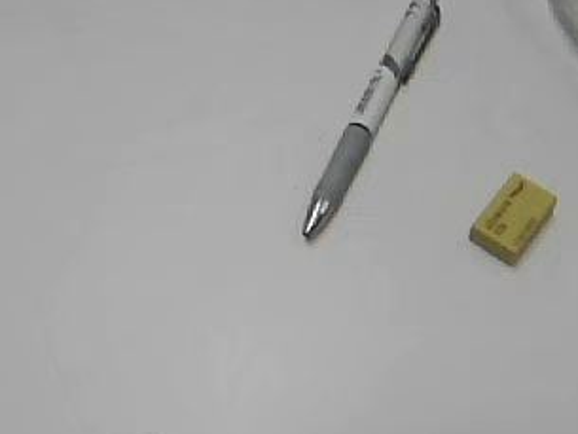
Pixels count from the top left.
the yellow eraser at x=514, y=217 broader than 40 mm
Return a boolean.
=> false
Can u tell how long the yellow eraser at x=514, y=217 is
=> 35 mm
Distance, the grey-white pen at x=376, y=105 to the yellow eraser at x=514, y=217?
=> 78 mm
